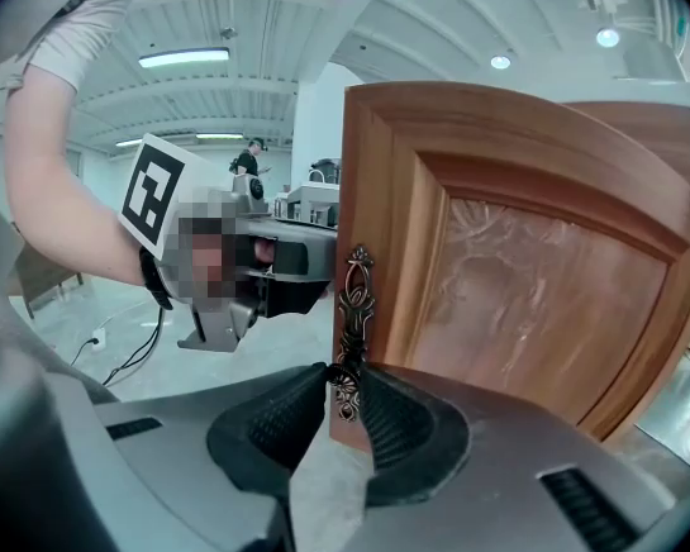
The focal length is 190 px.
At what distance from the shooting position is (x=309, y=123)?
8.207 ft

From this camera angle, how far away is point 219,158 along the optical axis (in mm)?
4593

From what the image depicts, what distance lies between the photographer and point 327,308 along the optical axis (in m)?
1.287

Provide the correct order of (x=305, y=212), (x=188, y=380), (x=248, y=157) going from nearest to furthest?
(x=188, y=380), (x=305, y=212), (x=248, y=157)

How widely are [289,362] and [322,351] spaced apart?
0.541ft

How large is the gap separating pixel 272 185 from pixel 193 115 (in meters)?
2.959

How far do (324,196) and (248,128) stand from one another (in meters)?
5.010

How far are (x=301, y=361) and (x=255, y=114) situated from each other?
211.68 inches

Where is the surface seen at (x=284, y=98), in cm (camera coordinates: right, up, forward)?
(-125.5, 372.9, 296.4)

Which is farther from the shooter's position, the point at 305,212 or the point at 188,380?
the point at 305,212

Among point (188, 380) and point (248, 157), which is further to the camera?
point (248, 157)

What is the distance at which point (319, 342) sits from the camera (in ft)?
3.046

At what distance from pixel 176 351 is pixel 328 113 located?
403.3cm

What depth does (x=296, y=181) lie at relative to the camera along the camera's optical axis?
9.073 feet

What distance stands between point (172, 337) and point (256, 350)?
0.529 m

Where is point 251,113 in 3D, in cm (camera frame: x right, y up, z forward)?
(-221.6, 386.6, 336.3)

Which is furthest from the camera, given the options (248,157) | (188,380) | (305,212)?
(248,157)

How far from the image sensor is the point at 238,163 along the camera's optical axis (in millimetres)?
2612

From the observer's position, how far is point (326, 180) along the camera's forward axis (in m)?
2.463

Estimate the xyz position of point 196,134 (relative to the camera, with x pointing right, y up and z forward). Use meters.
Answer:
(-3.999, 3.795, 3.564)

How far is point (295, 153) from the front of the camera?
8.595ft

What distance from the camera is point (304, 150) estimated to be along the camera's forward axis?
264.3 centimetres
